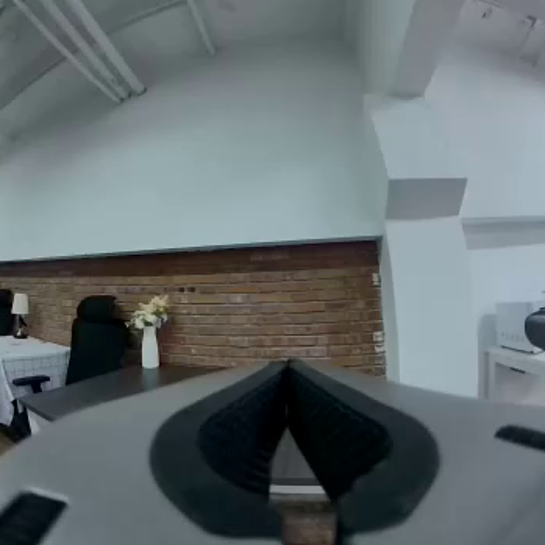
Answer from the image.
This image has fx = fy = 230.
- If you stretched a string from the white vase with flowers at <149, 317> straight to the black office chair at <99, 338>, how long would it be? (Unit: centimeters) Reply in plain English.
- It comes to 44.0 centimetres.
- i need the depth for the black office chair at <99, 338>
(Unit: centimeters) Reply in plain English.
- Close to 117.8 centimetres.
